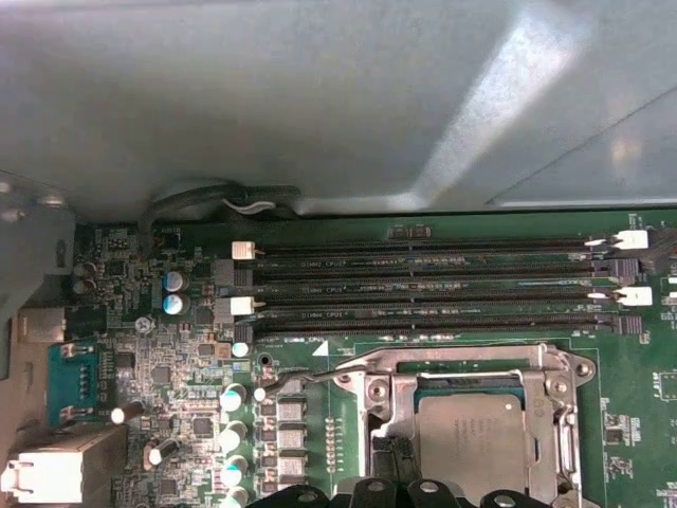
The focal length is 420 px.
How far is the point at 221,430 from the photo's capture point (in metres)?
0.17

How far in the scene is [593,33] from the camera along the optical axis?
52mm

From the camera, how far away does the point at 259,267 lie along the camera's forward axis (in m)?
0.17

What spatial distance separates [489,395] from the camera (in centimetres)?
15.7

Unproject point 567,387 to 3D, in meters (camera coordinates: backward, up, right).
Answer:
(-0.158, -0.049, 0.087)

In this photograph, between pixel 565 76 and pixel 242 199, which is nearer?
pixel 565 76

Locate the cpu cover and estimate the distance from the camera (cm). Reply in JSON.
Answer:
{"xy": [465, 365], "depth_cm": 16.4}

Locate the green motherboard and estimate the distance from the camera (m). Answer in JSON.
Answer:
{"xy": [635, 424], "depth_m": 0.163}

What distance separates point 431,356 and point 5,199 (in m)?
0.15

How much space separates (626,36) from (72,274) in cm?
19.2

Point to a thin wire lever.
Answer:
[308,373]

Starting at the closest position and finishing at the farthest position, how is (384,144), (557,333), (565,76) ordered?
1. (565,76)
2. (384,144)
3. (557,333)

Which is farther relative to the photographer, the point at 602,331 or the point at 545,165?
the point at 602,331

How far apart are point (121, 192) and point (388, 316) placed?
105mm

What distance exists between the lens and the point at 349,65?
0.209 feet

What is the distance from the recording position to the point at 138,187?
0.416 ft

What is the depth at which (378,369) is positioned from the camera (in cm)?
16.5

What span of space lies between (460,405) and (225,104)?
13.4cm

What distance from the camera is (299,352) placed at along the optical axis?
16.9 centimetres

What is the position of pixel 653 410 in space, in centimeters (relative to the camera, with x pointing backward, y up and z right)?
(-16.3, -6.0, 12.4)
